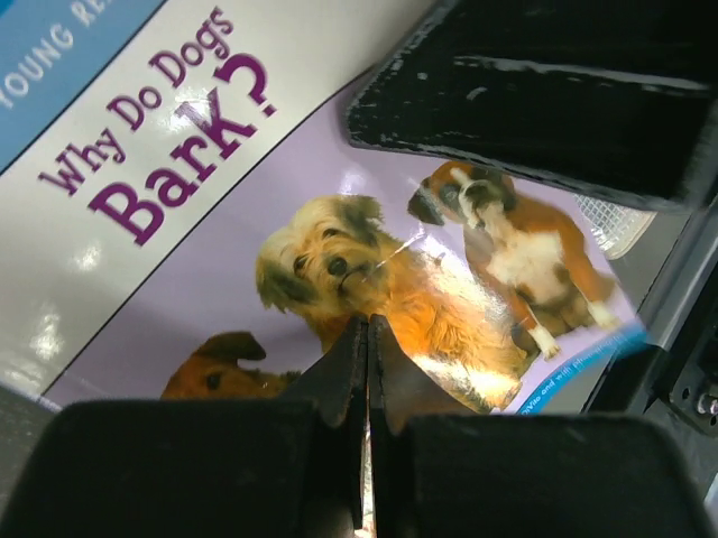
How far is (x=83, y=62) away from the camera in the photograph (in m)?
0.108

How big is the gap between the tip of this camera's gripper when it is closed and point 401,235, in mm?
33

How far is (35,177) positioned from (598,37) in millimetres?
130

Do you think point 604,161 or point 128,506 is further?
point 604,161

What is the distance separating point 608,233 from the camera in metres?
0.190

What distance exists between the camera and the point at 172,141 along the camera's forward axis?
117mm

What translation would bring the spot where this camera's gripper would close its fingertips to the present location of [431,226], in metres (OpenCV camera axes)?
(0.022, -0.034, 0.004)

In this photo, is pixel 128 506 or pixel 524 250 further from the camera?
pixel 524 250

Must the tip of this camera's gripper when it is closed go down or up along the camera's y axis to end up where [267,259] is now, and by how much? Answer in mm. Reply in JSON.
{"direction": "up", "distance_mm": 22}

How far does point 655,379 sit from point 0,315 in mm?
286

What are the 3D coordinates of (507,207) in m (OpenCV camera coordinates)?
(0.052, -0.023, 0.160)

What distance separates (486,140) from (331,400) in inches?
2.63

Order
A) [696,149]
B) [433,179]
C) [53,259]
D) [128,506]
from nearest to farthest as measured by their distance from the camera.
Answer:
[128,506], [696,149], [53,259], [433,179]

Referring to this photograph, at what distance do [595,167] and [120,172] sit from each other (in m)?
0.114

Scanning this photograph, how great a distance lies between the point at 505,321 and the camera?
0.560ft

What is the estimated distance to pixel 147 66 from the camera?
0.111 m

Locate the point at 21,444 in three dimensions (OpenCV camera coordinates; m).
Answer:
(-0.092, 0.047, 0.116)

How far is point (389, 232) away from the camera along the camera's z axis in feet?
0.487

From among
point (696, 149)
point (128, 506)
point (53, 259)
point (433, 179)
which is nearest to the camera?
point (128, 506)

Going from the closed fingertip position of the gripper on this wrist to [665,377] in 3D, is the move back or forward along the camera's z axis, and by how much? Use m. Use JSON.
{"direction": "forward", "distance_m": 0.089}

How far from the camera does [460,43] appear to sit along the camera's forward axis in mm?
91

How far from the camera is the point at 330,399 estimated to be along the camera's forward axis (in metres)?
0.079

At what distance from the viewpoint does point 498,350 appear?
0.565 ft

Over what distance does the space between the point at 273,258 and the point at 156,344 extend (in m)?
0.040

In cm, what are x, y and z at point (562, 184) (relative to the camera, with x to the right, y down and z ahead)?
(4.2, -1.8, 9.2)

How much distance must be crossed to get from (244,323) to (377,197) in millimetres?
58

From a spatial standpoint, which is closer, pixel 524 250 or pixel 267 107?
pixel 267 107
